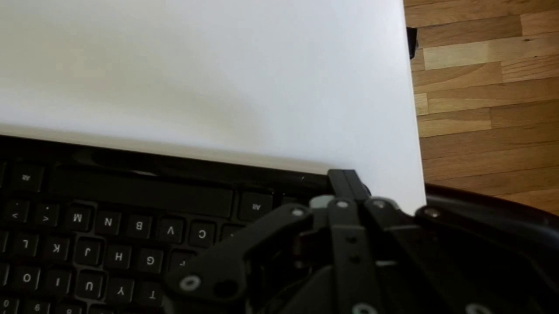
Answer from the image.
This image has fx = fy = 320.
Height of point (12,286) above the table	1.6 centimetres
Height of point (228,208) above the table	1.5 centimetres
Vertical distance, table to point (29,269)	1.8 centimetres
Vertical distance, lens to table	20.8 centimetres
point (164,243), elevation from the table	1.5 centimetres
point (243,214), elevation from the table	1.6 centimetres
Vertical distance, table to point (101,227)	1.6 centimetres
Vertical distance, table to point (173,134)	0.0 centimetres
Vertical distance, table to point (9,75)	0.0 centimetres
